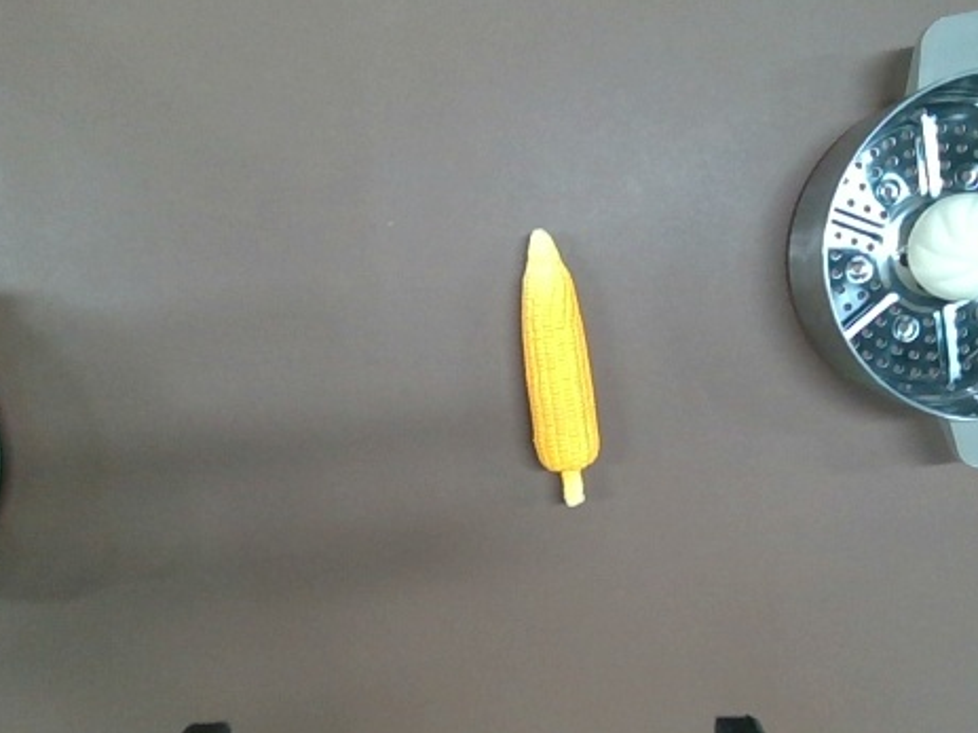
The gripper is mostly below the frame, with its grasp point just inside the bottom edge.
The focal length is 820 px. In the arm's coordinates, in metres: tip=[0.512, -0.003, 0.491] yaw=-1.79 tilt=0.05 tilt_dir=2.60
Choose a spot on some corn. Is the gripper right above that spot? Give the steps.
Corn: at (560, 393)
Where the gripper would land: (521, 407)
Offset right in the picture ~ 0.030 m
Offset up in the picture ~ 0.016 m
Picture right, in the arm's axes = (cos(yaw), sin(yaw)) = (cos(-1.79), sin(-1.79)) = (-0.217, -0.976)
Picture up, in the arm's axes = (-sin(yaw), cos(yaw)) = (0.976, -0.217)
Move = offset right * picture right + offset up * picture up = 0.030 * (-0.217, -0.976) + 0.016 * (0.976, -0.217) = (0.009, -0.033) m
Target = tip + move = (0.512, -0.003) + (0.009, -0.033) = (0.521, -0.036) m
Distance to move = sqrt(0.009**2 + (-0.033)**2) = 0.034 m
Lined up (within 0.02 m)? 0.034 >= 0.02, so no
